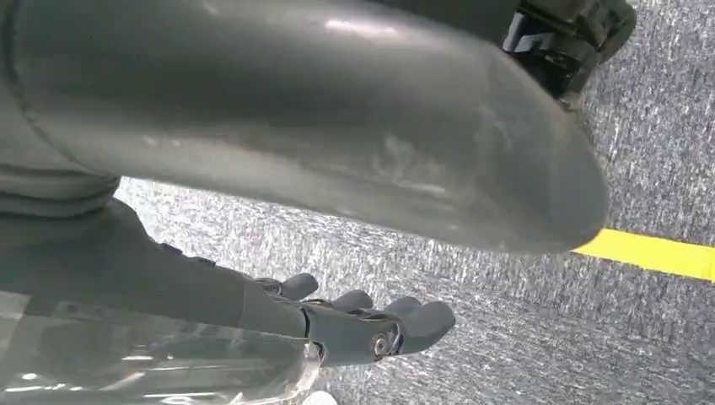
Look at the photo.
Roughly how far is pixel [656, 162] from pixel [634, 195] in the actual scene?
53 millimetres.
Pixel [675, 117] is it farther from camera than pixel [405, 375]?
No.
i need the depth for pixel [660, 109]
515 millimetres.
Tell me the distance between pixel [675, 117] and pixel [620, 379].
386 millimetres.
How far is pixel [634, 195] from where the picture was taken?
528 millimetres.
